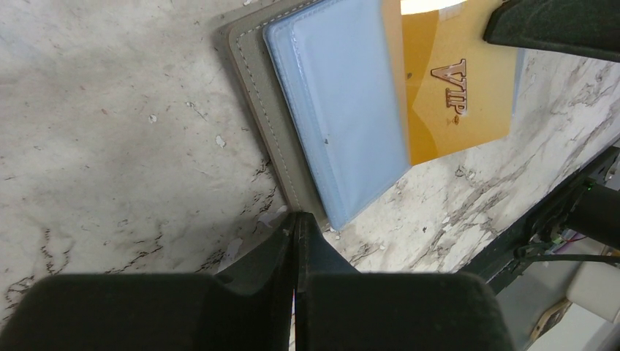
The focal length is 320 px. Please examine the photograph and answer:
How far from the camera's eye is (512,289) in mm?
430

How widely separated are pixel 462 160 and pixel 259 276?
0.186 metres

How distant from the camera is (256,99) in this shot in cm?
11.0

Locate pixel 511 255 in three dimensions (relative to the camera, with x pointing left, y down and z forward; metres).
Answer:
(-0.229, 0.088, 0.363)

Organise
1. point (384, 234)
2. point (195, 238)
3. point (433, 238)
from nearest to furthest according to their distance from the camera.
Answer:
point (195, 238), point (384, 234), point (433, 238)

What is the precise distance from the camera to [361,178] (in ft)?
0.485

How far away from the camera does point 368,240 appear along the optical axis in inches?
7.63

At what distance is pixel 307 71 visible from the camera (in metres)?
0.111

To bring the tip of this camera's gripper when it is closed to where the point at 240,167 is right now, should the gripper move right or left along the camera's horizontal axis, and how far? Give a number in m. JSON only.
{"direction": "left", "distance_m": 0.021}

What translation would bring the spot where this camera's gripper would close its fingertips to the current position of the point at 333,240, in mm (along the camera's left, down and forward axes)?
(-18, 15, 26)

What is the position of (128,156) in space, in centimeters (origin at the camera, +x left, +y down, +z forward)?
(5.9, -0.7, 10.0)

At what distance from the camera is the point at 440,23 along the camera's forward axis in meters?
0.127

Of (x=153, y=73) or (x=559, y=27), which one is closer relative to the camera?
(x=153, y=73)

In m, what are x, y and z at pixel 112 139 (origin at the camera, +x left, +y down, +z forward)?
(0.061, -0.012, 0.096)

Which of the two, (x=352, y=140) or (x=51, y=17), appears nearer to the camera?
(x=51, y=17)

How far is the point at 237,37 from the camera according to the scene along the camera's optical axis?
9.9 centimetres

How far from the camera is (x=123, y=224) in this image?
10.8 centimetres

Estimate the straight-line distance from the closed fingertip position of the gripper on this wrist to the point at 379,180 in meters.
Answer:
0.044

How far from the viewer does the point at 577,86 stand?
271mm

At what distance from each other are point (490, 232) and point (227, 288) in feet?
1.053

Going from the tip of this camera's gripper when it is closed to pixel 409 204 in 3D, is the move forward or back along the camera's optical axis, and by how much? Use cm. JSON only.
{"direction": "forward", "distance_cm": 5.3}

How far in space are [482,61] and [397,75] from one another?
1.54 inches

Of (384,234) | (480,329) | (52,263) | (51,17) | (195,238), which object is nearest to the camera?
(480,329)

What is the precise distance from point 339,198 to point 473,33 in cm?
9.0

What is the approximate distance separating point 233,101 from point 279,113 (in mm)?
17

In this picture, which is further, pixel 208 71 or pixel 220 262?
pixel 220 262

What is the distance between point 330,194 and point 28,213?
10.3 centimetres
